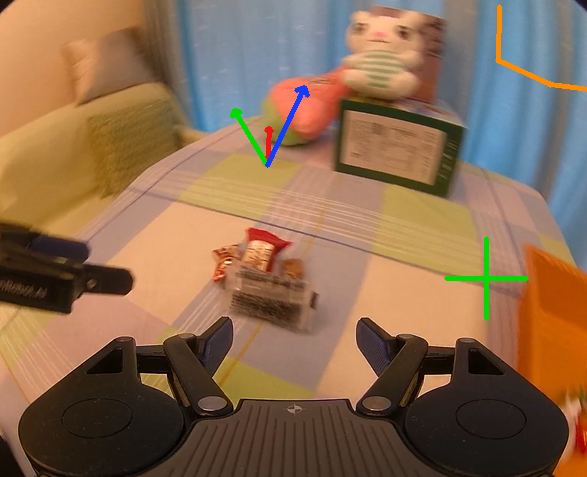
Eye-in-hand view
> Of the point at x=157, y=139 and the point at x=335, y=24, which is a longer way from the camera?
The point at x=157, y=139
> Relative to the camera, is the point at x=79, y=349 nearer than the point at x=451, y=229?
Yes
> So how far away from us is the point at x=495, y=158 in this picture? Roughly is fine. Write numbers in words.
Sixty centimetres
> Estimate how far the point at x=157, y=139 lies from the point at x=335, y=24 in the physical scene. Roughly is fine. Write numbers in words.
Eighty-six centimetres
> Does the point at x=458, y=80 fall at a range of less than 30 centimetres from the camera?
No
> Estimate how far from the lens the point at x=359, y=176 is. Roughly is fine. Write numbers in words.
Forty-six centimetres
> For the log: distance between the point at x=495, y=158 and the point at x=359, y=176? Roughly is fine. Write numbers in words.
Forty-eight centimetres
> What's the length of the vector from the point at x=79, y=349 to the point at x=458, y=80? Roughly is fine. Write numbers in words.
Eighty-two centimetres
